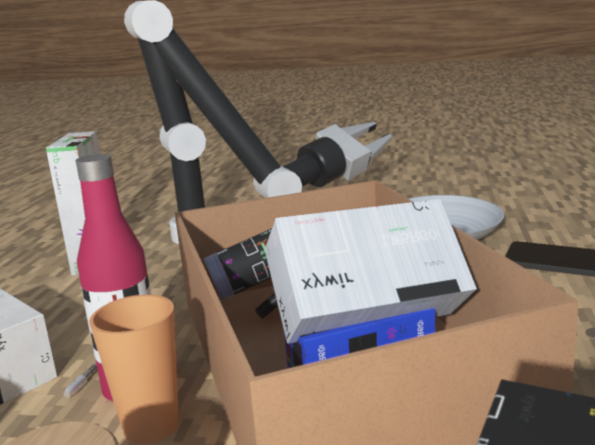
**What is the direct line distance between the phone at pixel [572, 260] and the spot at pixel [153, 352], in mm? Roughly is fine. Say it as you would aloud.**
five hundred fifty-seven millimetres

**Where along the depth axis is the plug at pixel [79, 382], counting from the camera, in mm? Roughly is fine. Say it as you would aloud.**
six hundred forty-seven millimetres

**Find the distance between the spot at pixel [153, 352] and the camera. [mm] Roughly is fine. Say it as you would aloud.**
five hundred thirty-three millimetres

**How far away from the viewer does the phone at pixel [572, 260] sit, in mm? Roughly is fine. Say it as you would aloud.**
eight hundred twenty-five millimetres

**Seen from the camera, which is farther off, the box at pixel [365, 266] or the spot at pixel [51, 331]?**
the spot at pixel [51, 331]

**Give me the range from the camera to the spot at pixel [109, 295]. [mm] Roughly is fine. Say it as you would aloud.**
five hundred eighty-six millimetres

